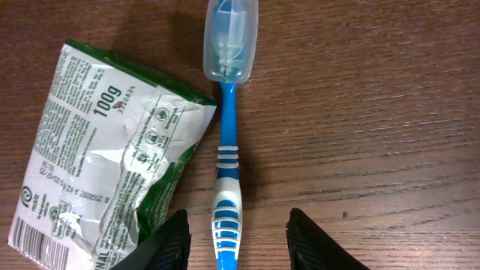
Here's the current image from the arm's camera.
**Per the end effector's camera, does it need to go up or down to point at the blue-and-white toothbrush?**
up

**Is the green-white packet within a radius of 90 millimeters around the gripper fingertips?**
yes

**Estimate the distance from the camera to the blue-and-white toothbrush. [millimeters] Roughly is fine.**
83

